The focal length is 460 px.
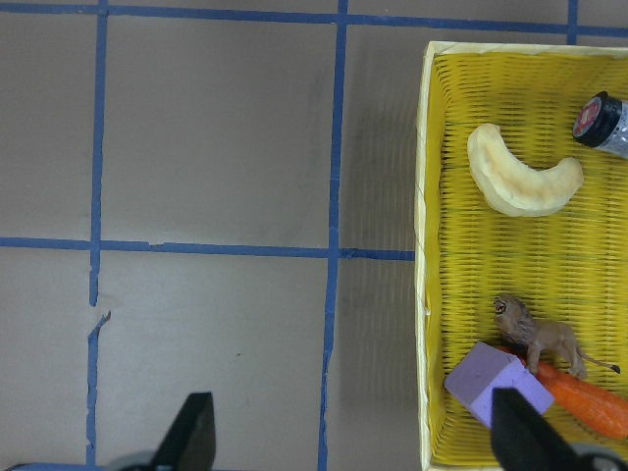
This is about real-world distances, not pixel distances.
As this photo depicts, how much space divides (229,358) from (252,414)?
6.3 cm

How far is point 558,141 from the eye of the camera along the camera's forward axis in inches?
17.51

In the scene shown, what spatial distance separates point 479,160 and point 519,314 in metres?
0.149

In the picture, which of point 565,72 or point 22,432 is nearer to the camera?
point 565,72

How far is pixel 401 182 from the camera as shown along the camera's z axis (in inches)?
17.94

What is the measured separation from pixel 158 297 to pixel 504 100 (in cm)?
39.4

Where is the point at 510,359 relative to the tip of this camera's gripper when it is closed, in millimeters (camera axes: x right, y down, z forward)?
(159, 49, 238)

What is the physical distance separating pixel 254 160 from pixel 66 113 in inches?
7.61

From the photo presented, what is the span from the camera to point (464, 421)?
440 mm

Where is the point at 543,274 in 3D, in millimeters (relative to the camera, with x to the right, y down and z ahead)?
(226, 37, 451)

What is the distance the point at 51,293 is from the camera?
461 mm

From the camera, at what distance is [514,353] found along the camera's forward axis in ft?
1.416

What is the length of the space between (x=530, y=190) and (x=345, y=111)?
18.8 cm

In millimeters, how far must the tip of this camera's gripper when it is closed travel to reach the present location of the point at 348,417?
331

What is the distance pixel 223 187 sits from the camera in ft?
1.496

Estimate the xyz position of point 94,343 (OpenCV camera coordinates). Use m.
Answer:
(-0.224, 0.109, 0.463)

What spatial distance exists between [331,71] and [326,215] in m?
0.143

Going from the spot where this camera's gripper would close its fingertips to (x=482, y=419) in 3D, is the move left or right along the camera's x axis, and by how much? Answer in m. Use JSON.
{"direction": "right", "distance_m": 0.131}

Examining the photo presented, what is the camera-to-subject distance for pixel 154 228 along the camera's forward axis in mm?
458

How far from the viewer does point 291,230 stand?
45.8 centimetres

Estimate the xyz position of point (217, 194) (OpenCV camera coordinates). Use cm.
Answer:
(-9.8, -4.2, 45.6)

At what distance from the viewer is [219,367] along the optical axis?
0.464 metres

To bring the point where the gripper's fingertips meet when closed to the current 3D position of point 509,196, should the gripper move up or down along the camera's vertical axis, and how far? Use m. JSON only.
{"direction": "up", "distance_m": 0.094}
